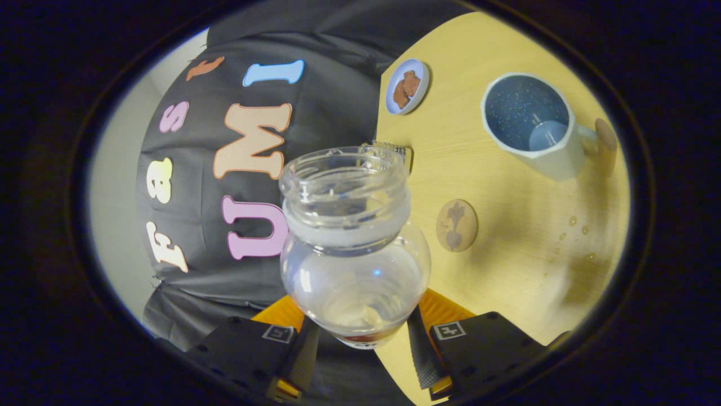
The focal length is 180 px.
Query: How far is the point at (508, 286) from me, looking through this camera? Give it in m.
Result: I'd estimate 0.148 m.
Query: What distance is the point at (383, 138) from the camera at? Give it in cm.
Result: That's 52.9 cm.
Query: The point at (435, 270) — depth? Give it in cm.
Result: 27.0 cm.
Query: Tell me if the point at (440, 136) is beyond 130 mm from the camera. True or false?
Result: True.
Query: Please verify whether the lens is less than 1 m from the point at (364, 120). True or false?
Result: True.
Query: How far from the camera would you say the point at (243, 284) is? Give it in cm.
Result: 62.3 cm, roughly.
